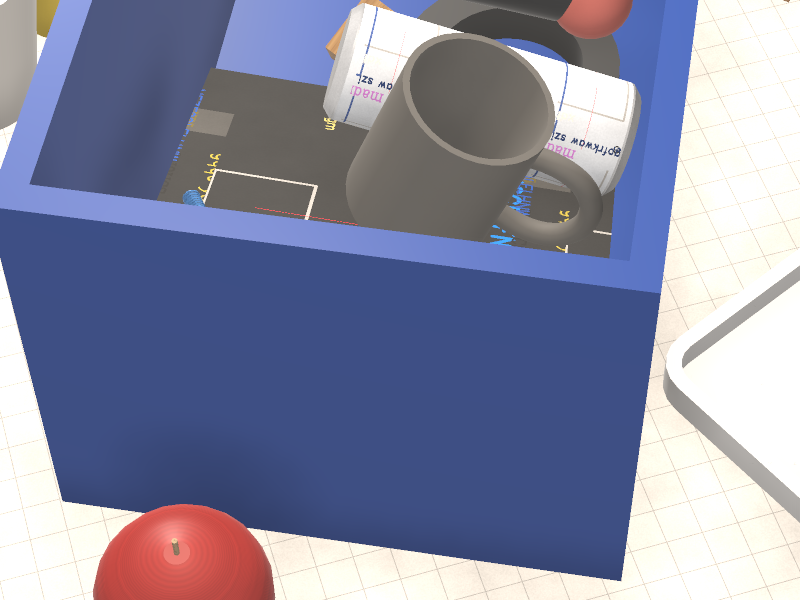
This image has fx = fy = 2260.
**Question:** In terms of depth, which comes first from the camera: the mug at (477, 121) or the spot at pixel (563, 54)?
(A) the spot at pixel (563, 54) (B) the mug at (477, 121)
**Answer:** (B)

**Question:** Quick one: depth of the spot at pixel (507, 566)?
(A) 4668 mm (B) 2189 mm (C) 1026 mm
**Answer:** (C)

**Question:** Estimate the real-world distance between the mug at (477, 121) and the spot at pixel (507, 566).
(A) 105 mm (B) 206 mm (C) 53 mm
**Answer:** (B)

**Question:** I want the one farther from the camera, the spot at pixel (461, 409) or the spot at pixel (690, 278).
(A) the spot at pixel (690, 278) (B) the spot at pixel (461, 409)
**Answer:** (A)

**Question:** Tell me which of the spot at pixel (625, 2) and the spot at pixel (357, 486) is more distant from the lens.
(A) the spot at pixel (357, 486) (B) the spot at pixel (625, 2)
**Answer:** (B)

